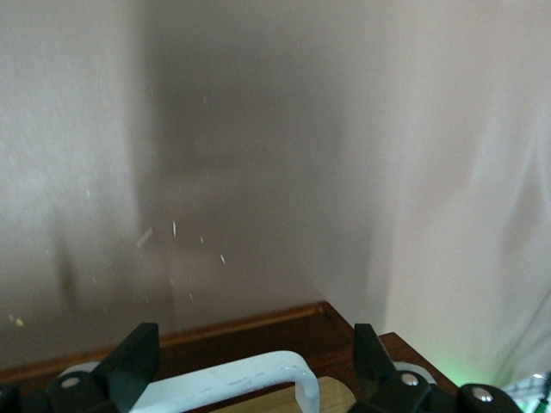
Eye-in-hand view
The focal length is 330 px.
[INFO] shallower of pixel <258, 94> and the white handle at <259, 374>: the white handle at <259, 374>
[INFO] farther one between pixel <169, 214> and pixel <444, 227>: pixel <444, 227>
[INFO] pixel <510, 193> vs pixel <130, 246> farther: pixel <510, 193>
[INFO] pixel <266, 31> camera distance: 24.6 centimeters
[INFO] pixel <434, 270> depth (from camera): 37.5 centimeters
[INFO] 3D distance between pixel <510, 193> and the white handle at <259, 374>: 37.8 centimeters
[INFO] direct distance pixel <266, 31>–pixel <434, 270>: 30.2 centimeters
